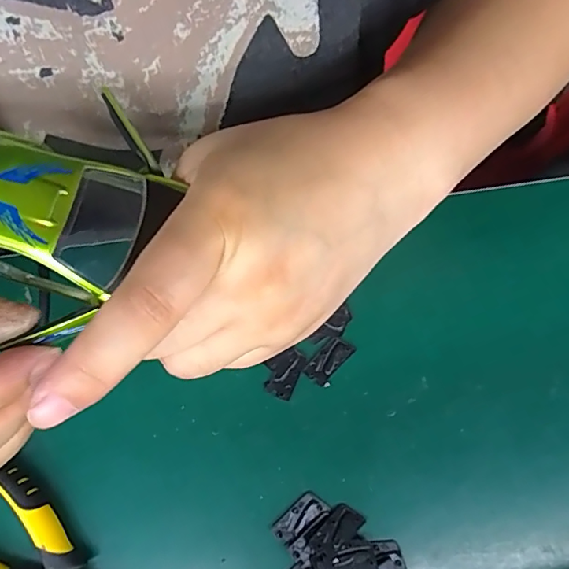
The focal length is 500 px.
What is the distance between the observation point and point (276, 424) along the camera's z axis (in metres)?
0.307

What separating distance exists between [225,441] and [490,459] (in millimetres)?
164

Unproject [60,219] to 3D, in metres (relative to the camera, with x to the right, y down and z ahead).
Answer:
(-0.075, -0.021, 0.166)

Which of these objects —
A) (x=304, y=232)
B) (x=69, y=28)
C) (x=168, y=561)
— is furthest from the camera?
(x=168, y=561)

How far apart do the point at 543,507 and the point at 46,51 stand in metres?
0.349

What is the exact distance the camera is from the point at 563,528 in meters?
0.291

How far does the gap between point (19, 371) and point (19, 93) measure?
12.3cm

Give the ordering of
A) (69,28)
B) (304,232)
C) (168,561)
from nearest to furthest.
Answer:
(304,232) < (69,28) < (168,561)

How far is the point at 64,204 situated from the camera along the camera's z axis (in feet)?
0.548

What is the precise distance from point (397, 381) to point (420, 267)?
0.077 m

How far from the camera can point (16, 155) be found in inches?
6.69

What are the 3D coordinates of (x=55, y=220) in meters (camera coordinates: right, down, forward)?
(-0.077, -0.021, 0.165)

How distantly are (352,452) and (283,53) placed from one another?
0.730 ft

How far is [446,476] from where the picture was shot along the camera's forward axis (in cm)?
30.1

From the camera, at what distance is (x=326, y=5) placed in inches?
7.93

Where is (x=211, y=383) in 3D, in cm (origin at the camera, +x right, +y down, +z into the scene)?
(-4.7, 6.5, 31.3)

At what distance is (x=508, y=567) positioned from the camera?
28.6cm

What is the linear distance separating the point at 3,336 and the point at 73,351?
58 mm

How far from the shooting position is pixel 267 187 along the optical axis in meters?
0.154

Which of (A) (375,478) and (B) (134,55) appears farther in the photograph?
(A) (375,478)

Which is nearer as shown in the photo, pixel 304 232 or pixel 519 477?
pixel 304 232

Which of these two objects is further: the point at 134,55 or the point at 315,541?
the point at 315,541

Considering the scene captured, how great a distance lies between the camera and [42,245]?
16.4 centimetres
